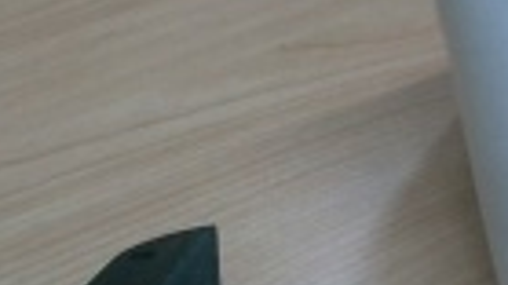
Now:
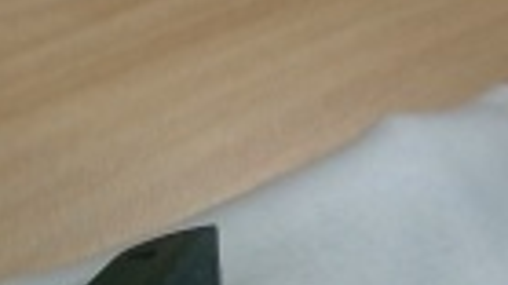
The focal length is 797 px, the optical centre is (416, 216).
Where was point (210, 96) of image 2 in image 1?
out of view
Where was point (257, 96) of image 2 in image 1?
[285, 0]
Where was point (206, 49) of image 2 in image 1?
out of view
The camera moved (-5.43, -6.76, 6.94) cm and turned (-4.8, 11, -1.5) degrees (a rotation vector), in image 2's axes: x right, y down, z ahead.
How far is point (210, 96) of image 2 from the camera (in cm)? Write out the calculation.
Match in image 1: out of view, so can't triangulate
Depth by eye: about 16.5 cm
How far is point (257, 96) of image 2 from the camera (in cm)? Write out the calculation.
Match in image 1: (285, 0)
Lens distortion: small
With the camera's turn undone = (285, 0) rotated by (4.8, -11, 1.5) degrees = (122, -93)
Disparity in y = -93 - 96 = -189 px
Pixels from centre = -93 - 216 = -309 px
Depth = (focal length * move down - pixels from centre * move ahead) / disparity = (797 * (-6.76) - (-309) * 6.94) / (-189) = (-5387.72 - (-2144.46)) / (-189) = -3243.26 / (-189) = 17.2 cm
